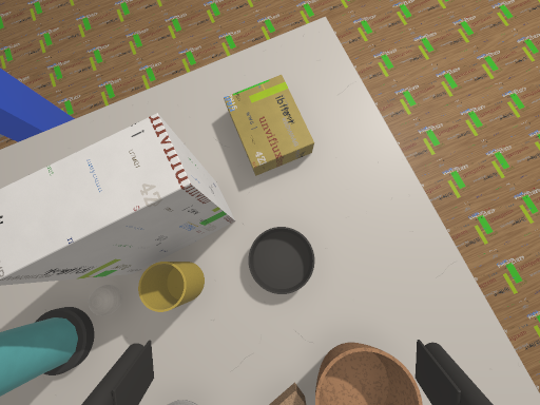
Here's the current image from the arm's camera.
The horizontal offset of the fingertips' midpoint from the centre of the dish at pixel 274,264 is 35 mm.
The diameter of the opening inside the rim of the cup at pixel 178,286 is 55 mm.
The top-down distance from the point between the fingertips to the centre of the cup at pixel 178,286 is 150 mm.
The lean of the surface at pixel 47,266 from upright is 0 deg.
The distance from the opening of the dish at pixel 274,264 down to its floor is 22 mm.
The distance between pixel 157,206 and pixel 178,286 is 234 mm.
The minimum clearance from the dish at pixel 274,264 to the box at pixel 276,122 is 92 mm.
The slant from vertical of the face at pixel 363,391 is 90 deg.
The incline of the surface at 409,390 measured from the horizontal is 82 deg.
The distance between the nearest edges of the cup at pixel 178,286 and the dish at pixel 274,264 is 73 mm.
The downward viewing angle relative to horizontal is 78 deg.
